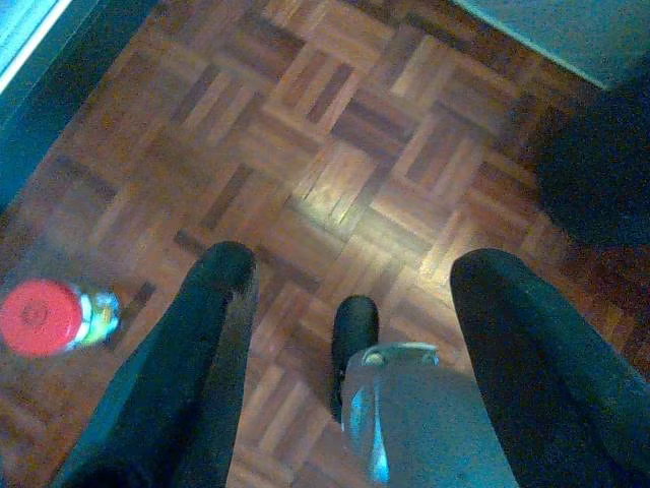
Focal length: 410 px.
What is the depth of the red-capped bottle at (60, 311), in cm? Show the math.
True size ≈ 9.2 cm
Edge pixels: (60, 283), (60, 351)
Apparent size = 351 − 283 = 68 px
Depth = focal length × true size ÷ apparent size = 410 × 9.2 ÷ 68 = 55.5 cm
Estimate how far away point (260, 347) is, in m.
0.642
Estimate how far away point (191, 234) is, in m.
0.677
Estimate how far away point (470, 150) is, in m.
0.694
